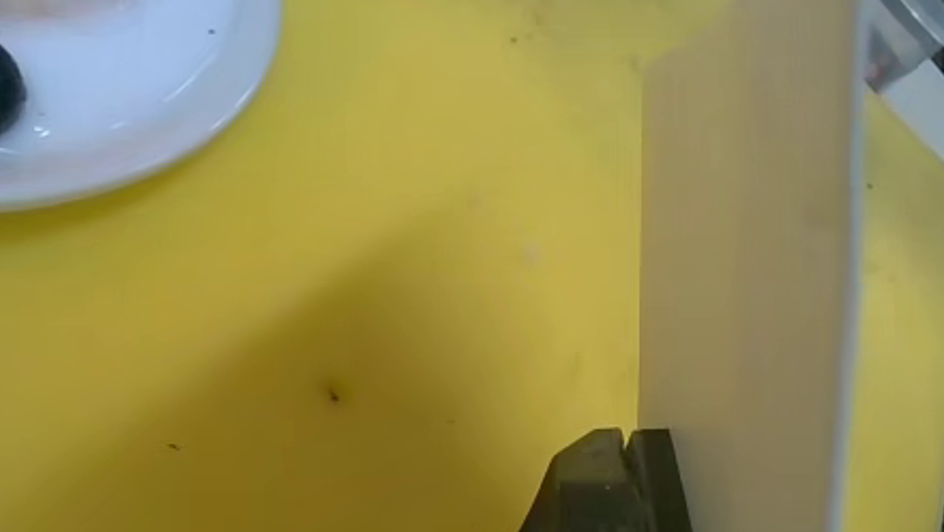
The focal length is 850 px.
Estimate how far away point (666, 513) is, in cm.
7.1
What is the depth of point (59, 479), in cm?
9.8
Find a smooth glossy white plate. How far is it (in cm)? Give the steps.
Position in the image: (134, 84)
Edges: (47, 21), (152, 173)
Span in pixels = √((152 − 47)² + (173 − 21)²) = 185 px
Actual span ≈ 2.4 cm
Depth = focal length × actual span ÷ span in pixels = 850 × 2.4 ÷ 185 = 11.0 cm
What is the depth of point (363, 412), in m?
0.125
